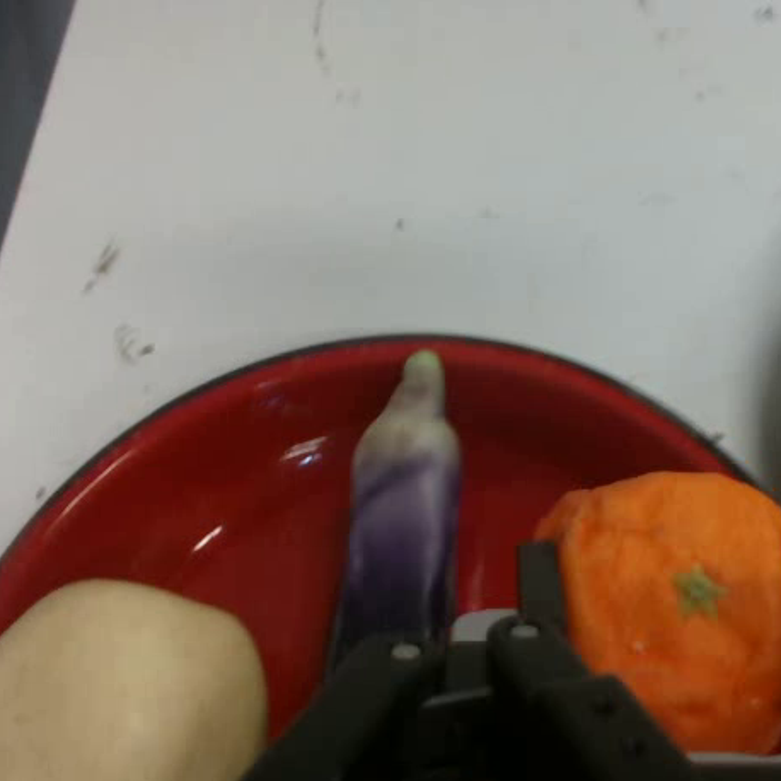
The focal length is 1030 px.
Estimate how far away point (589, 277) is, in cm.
33.4
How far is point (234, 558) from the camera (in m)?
0.31
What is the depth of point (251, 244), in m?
0.35
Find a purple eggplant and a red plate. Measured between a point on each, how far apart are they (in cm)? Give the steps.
Purple eggplant: pixel (406, 464), depth: about 27.4 cm
Red plate: pixel (214, 503), depth: about 30.9 cm
Offset in the image plane: about 6.2 cm
Depth offset = 30.9 - 27.4 = 3.5 cm
Straight-line distance = sqrt(offset in the image plane^2 + depth offset^2) = sqrt(6.2^2 + 3.5^2) = 7.1 cm
